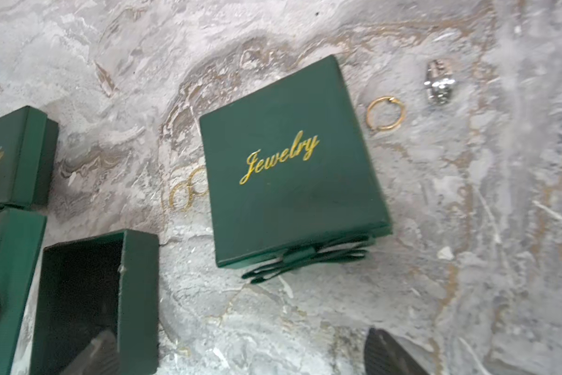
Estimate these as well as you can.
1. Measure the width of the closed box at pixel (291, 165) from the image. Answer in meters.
~0.085 meters
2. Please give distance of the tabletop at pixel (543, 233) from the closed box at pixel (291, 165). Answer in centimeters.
~11.3 centimeters
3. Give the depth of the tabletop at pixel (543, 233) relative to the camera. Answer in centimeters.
~13.6 centimeters
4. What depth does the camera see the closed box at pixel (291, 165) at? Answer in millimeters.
~159 millimeters
